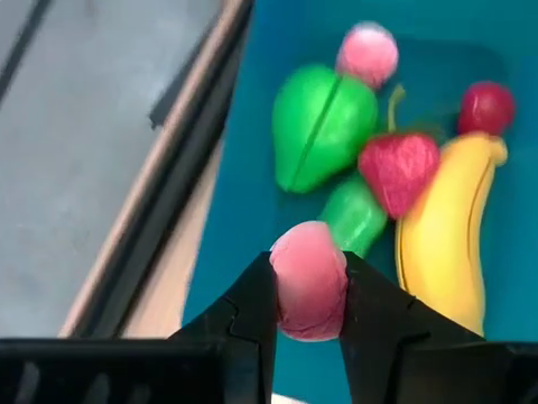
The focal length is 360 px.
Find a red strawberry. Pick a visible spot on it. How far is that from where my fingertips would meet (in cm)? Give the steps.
Where the fingertips would meet: at (308, 269), depth ≈ 11.0 cm
Red strawberry: at (399, 157), depth ≈ 14.4 cm
Forward = object depth - fingertip depth = 14.4 - 11.0 = 3.4 cm
Right of the fingertips ≈ 4.0 cm
Down from the fingertips ≈ -3.8 cm
Straight-line distance = √(forward² + right² + down²) = √(3.4² + 4.0² + (-3.8)²) = 6.5 cm
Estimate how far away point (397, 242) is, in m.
0.162
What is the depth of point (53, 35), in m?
1.300
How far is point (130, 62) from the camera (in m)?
1.219
